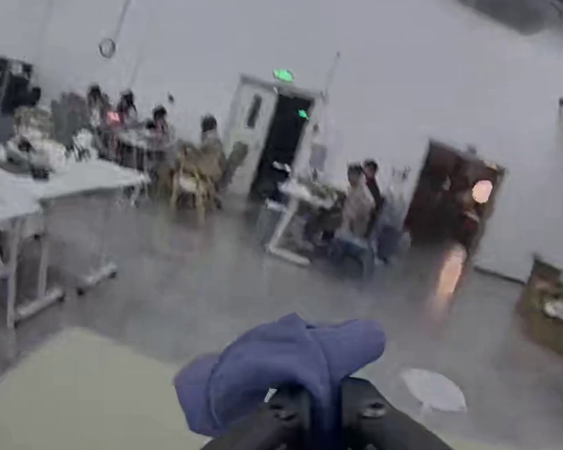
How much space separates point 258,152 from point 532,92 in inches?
208.50

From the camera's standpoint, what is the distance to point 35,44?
6684mm

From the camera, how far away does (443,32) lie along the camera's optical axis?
6125mm

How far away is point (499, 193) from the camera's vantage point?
6.626 meters

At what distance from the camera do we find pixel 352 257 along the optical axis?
193.24 inches

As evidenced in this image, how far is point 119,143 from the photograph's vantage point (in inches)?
191.85

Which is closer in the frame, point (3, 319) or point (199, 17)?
point (3, 319)

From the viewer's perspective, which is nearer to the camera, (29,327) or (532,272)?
(29,327)

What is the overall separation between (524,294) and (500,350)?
168.6cm

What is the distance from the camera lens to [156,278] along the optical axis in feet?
9.783

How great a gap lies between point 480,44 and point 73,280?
7.196 m

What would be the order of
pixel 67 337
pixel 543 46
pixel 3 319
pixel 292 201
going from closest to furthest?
pixel 67 337
pixel 3 319
pixel 292 201
pixel 543 46

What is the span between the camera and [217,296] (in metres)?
3.072

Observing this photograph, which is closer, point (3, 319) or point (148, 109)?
point (3, 319)

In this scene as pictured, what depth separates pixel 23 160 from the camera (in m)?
1.795

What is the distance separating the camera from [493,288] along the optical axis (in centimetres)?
610.9

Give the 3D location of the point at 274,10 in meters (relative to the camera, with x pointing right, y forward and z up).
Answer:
(-0.179, 6.286, 3.764)

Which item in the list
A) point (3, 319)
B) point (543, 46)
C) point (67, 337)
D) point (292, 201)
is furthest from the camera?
point (543, 46)

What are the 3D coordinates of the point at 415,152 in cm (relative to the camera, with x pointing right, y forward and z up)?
(234.4, 660.8, 127.8)

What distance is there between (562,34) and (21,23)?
11158mm

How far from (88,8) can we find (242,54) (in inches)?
133.77

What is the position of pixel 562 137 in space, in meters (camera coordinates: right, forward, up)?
(5.437, 6.264, 1.689)

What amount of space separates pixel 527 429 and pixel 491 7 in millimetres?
3937
